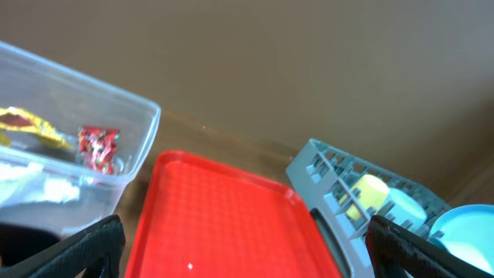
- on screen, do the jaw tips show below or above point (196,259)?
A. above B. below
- A.
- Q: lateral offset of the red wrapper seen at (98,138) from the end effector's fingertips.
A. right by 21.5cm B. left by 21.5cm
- B.
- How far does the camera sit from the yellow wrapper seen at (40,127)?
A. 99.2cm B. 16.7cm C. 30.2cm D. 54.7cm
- C.
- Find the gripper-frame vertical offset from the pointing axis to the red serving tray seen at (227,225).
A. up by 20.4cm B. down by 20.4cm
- B.
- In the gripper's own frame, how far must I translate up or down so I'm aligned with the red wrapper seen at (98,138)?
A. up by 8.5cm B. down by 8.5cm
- B.
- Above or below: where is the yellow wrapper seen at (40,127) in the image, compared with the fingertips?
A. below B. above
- B.
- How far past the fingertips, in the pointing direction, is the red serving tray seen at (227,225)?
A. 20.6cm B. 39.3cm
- A.
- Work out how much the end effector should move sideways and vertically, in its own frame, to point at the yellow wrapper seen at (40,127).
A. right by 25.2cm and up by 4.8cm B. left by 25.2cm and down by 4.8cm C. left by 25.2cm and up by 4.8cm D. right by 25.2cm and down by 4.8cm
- B.
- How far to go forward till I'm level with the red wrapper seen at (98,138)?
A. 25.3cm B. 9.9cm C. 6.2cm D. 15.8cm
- A.
